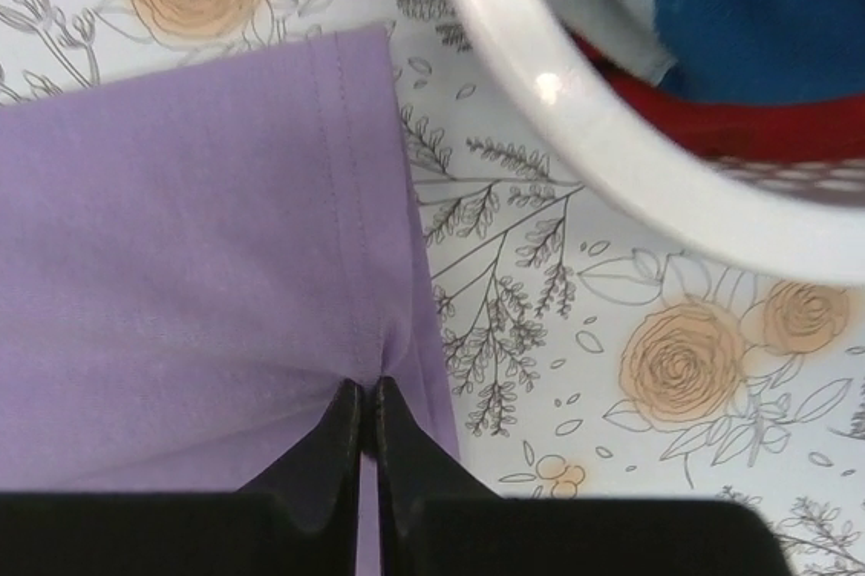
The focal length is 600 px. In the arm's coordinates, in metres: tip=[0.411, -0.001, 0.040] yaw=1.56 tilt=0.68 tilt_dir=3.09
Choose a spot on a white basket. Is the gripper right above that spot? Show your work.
White basket: at (775, 219)
Spot straight below the gripper: (367, 363)
Error right in the picture ≈ 0.059 m
Error up in the picture ≈ 0.045 m
Picture right, in the arm's axes = (cos(yaw), sin(yaw)) = (cos(1.56), sin(1.56)) = (0.011, 1.000)
Picture up, in the arm's axes = (-sin(yaw), cos(yaw)) = (-1.000, 0.011)
Move = error right * picture right + error up * picture up = 0.059 * (0.011, 1.000) + 0.045 * (-1.000, 0.011) = (-0.044, 0.059) m
Goal = tip + move = (0.411, -0.001) + (-0.044, 0.059) = (0.367, 0.058) m
Length of the move = sqrt((-0.044)^2 + 0.059^2) = 0.074 m
Lined up (within 0.02 m)? 0.074 >= 0.02, so no
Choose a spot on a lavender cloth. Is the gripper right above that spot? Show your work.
Lavender cloth: at (141, 273)
Spot straight below the gripper: (367, 363)
Error right in the picture ≈ -0.063 m
Error up in the picture ≈ 0.026 m
Picture right, in the arm's axes = (cos(yaw), sin(yaw)) = (cos(1.56), sin(1.56)) = (0.011, 1.000)
Picture up, in the arm's axes = (-sin(yaw), cos(yaw)) = (-1.000, 0.011)
Move = error right * picture right + error up * picture up = -0.063 * (0.011, 1.000) + 0.026 * (-1.000, 0.011) = (-0.027, -0.063) m
Goal = tip + move = (0.411, -0.001) + (-0.027, -0.063) = (0.384, -0.064) m
Length of the move = sqrt((-0.027)^2 + (-0.063)^2) = 0.069 m
Lined up (within 0.02 m)? 0.069 >= 0.02, so no
